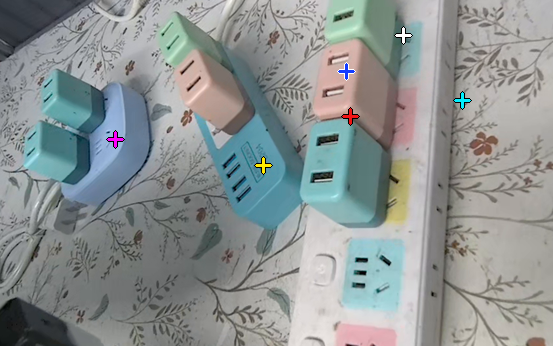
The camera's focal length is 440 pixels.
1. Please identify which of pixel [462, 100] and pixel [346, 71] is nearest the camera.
pixel [346, 71]
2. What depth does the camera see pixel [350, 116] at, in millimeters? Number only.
213
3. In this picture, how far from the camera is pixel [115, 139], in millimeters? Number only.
435
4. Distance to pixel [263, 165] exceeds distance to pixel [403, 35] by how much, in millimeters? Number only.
42
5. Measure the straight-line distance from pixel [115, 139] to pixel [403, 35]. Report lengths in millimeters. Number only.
285
